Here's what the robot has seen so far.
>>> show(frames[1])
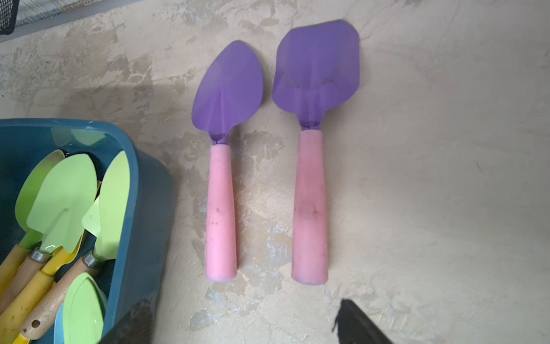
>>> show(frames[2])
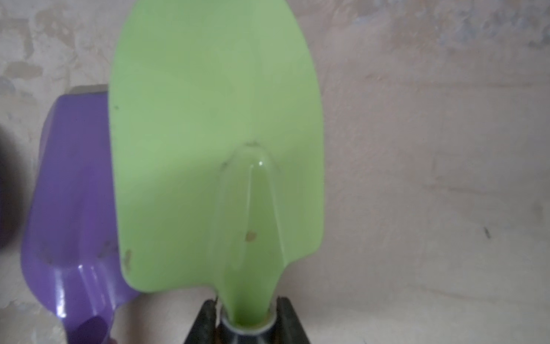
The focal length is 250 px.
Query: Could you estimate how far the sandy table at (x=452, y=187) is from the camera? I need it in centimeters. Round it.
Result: Around 13 cm
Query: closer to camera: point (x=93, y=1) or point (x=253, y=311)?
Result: Point (x=253, y=311)
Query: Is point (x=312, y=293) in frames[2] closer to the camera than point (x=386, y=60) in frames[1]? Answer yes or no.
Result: Yes
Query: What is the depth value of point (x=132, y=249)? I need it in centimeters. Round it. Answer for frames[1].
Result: Around 16 cm
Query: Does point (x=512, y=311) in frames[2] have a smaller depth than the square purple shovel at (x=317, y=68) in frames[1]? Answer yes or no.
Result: Yes
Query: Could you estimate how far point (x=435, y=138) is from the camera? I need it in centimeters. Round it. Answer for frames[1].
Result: Around 19 cm
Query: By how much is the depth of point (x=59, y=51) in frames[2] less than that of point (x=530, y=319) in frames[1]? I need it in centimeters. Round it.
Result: 5 cm
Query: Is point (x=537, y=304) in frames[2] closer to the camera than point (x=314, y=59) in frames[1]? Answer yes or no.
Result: Yes
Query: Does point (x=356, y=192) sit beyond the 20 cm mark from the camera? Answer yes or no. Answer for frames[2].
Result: No
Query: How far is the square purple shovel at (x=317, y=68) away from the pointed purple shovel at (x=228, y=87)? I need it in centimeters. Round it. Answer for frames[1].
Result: Around 8 cm
